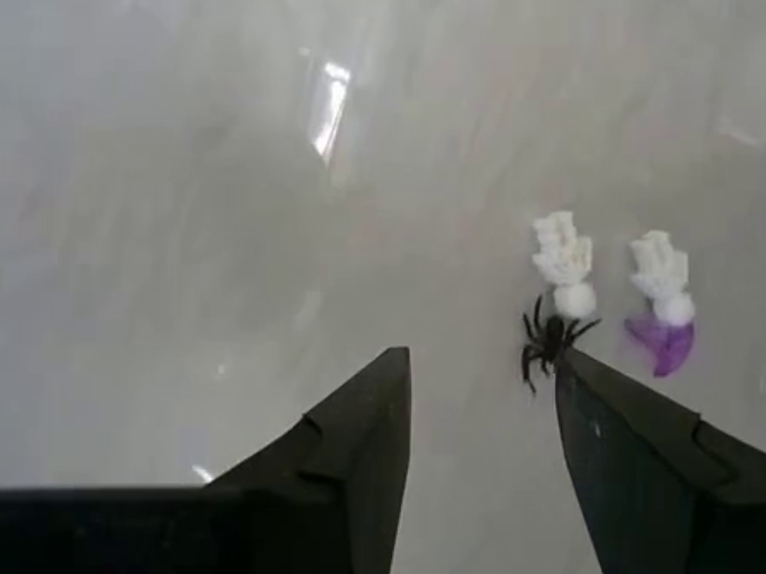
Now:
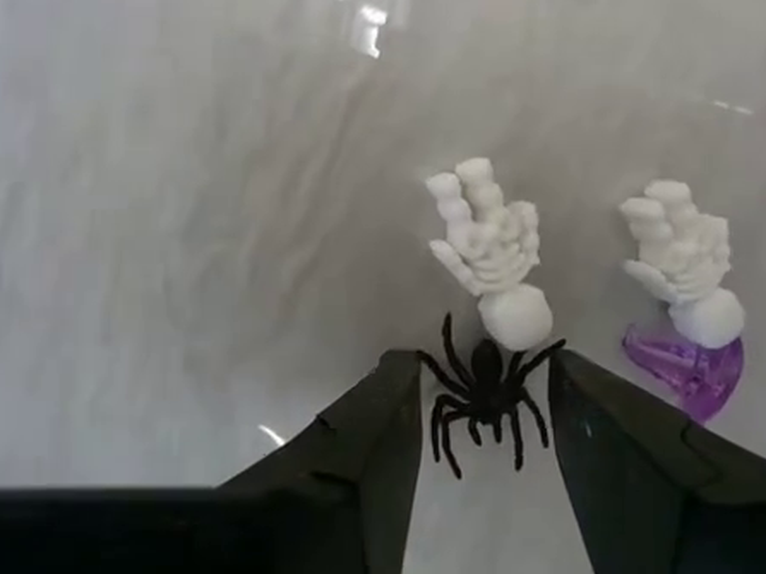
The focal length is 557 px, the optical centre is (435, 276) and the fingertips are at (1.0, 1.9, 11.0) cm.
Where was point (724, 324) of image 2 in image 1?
[683, 313]
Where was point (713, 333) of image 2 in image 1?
[677, 318]
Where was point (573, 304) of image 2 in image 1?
[603, 294]
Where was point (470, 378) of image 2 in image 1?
[544, 336]
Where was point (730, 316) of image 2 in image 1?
[687, 308]
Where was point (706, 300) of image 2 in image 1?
[674, 299]
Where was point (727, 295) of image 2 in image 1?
[686, 296]
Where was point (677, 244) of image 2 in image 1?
[660, 266]
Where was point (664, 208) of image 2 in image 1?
[654, 245]
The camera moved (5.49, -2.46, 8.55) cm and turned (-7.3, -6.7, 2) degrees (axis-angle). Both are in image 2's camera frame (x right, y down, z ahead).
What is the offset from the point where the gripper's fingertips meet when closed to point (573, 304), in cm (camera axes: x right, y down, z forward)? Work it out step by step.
Match in image 1: (603, 294)
Lens distortion: small
Corrected for the turn = (603, 294) rotated by (7.3, 6.7, -2) degrees = (677, 215)
Disparity in x = 677 - 573 = 104 px
Pixels from centre = 677 - 435 = 242 px
Depth = (focal length * move right - pixels from centre * move ahead) / disparity = (557 * 5.49 - 242 * 8.55) / 104 = (3057.93 - 2069.1) / 104 = 988.83 / 104 = 9.5 cm
Right of the camera = (x - centre x) * depth / focal length = (573 - 435) * 9.5 / 557 = 2.4 cm
Down from the camera = (y - centre y) * depth / focal length = (304 - 276) * 9.5 / 557 = 0.5 cm
From the fingertips = (right, down, depth) - fingertips = (2.4, 0.5, 9.5) - (1.0, 1.9, 11.0) = (1.4, -1.4, -1.5) cm
Would closing now pinch that exact spot? no
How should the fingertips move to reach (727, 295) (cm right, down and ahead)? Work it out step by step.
Match in image 1: (686, 296)
Lens distortion: small
Corrected for the turn = (686, 296) rotated by (7.3, 6.7, -2) degrees = (770, 213)
Disparity in y = 213 - 295 = -82 px
Pixels from centre = 213 - 276 = -63 px
Depth = (focal length * move down - pixels from centre * move ahead) / disparity = (557 * (-2.46) - (-63) * 8.55) / (-82) = (-1370.22 - (-538.65)) / (-82) = -831.57 / (-82) = 10.1 cm
Right of the camera = (x - centre x) * depth / focal length = (727 - 435) * 10.1 / 557 = 5.3 cm
Down from the camera = (y - centre y) * depth / focal length = (295 - 276) * 10.1 / 557 = 0.3 cm
From the fingertips = (right, down, depth) - fingertips = (5.3, 0.3, 10.1) - (1.0, 1.9, 11.0) = (4.3, -1.6, -0.9) cm
Would closing now pinch that exact spot? maybe
